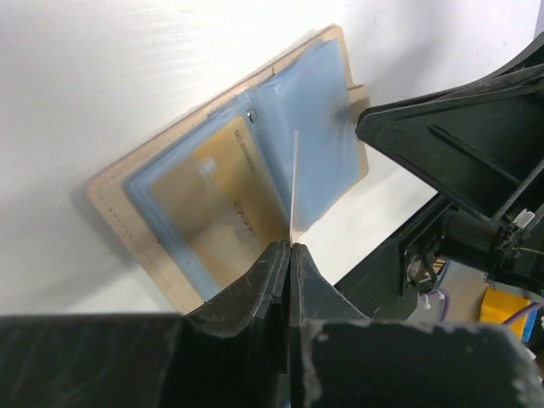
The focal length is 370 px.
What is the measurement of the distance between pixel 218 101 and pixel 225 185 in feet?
0.12

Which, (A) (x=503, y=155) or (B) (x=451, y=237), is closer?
(A) (x=503, y=155)

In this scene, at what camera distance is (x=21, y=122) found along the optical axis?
0.405 ft

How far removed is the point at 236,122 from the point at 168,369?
151 millimetres

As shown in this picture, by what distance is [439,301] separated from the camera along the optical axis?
48.7 cm

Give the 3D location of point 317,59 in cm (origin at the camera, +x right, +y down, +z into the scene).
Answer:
(2.5, -7.9, 20.3)

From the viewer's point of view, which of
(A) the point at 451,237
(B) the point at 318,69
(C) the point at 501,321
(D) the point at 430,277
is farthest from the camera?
(C) the point at 501,321

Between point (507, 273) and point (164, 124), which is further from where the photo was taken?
point (507, 273)

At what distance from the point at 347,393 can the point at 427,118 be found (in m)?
0.17

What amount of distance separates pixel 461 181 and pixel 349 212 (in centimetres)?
10.5

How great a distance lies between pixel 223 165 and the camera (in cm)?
17.4

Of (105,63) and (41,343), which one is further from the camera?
(105,63)

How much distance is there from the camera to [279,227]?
8.44 inches

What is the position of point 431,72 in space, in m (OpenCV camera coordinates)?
(0.134, -0.110, 0.301)

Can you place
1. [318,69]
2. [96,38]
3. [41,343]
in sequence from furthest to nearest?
[318,69]
[96,38]
[41,343]

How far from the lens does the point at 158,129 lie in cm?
15.5

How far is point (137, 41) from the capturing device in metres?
0.14

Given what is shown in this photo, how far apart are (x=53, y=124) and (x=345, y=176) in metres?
0.17

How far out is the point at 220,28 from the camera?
0.528ft

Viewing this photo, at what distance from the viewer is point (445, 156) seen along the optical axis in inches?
7.03

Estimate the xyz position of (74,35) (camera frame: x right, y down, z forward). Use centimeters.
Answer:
(-6.4, -5.5, 12.6)

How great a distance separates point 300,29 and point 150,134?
9.6 centimetres

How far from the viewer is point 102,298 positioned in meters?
0.16
